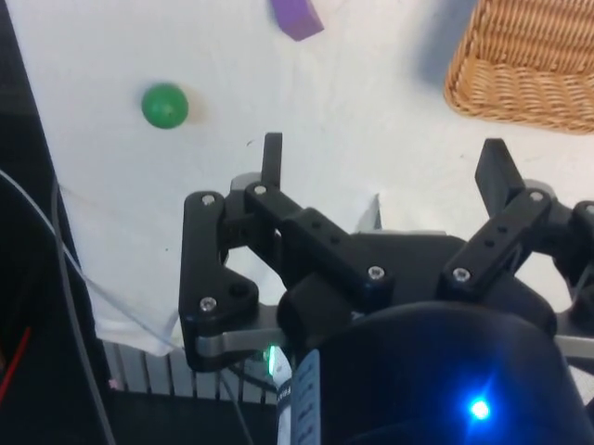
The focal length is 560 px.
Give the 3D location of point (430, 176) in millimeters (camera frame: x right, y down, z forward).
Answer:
(145, -61, 622)

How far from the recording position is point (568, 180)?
24.21 inches

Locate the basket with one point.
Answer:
[530,65]

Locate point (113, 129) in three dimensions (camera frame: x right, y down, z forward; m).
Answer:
(-0.197, -0.110, 0.606)

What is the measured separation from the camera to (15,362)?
1.126 m

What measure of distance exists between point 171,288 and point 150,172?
0.683 feet

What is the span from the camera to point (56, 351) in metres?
1.133

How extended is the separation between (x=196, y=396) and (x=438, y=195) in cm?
60.7

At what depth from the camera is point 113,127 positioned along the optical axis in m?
0.605

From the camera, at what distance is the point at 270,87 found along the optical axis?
55.7 cm

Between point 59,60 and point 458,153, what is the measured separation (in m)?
0.411

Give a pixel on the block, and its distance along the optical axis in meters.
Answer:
(297, 18), 0.472 meters

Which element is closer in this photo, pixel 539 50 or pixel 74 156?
pixel 539 50

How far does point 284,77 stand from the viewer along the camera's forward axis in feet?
1.801

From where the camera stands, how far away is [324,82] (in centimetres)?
54.9

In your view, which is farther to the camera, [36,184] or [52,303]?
[36,184]

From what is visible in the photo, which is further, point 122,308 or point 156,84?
point 122,308

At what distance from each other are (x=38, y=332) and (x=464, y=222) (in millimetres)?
900

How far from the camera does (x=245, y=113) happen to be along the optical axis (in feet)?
1.905

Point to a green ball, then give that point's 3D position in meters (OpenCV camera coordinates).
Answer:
(163, 105), at (-0.127, -0.120, 0.535)
